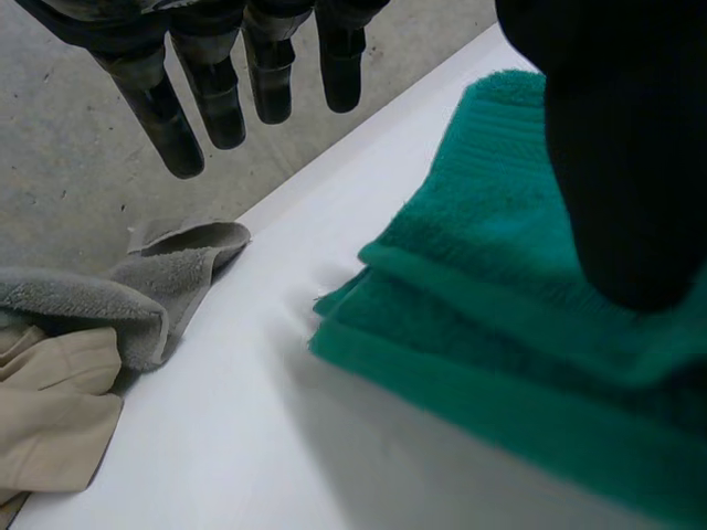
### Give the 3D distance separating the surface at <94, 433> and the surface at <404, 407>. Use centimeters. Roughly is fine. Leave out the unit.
20

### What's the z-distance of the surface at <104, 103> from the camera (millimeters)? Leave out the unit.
525

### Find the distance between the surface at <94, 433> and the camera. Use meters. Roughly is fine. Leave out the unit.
0.25

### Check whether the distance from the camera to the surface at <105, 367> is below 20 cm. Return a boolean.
False

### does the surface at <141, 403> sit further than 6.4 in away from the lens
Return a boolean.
True

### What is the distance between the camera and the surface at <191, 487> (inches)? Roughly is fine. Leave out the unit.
7

